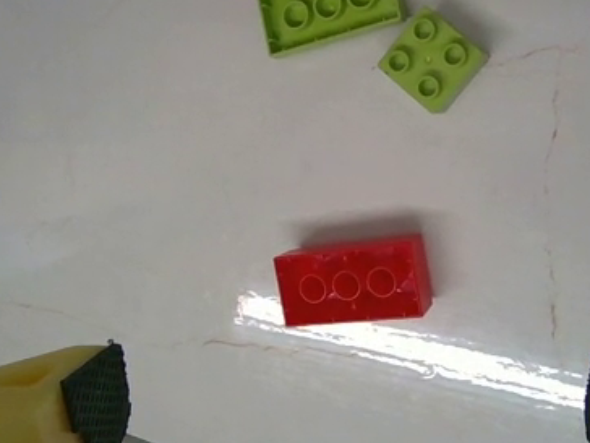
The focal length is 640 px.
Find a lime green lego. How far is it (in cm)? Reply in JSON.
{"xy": [433, 60], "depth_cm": 25.6}
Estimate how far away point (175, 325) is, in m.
0.330
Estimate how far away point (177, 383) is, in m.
0.332
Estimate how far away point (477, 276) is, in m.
0.273
